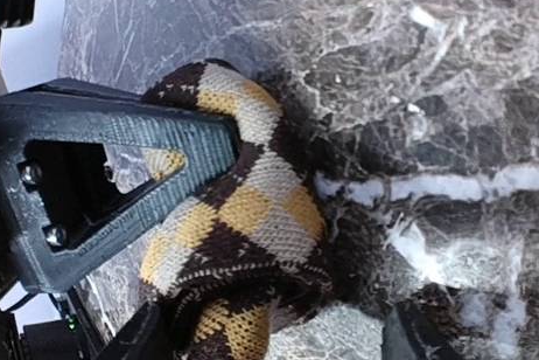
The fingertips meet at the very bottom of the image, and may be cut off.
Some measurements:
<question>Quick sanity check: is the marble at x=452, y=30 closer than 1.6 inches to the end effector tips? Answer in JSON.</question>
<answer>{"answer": false}</answer>
